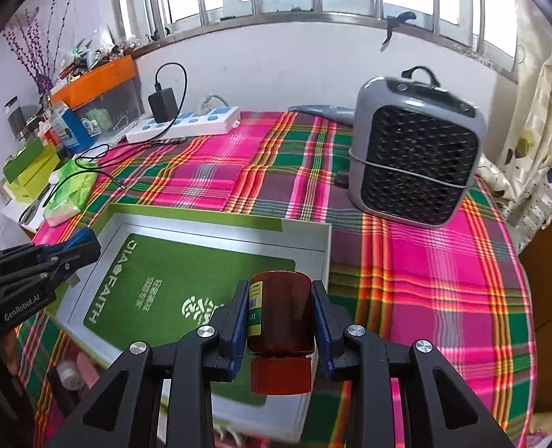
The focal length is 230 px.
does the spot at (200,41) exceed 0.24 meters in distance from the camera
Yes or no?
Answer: Yes
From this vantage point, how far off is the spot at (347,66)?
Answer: 0.409 meters
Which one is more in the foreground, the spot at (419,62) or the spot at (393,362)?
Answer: The spot at (393,362)
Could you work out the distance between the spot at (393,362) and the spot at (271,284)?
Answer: 0.060 meters
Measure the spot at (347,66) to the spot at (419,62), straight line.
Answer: 0.175 meters
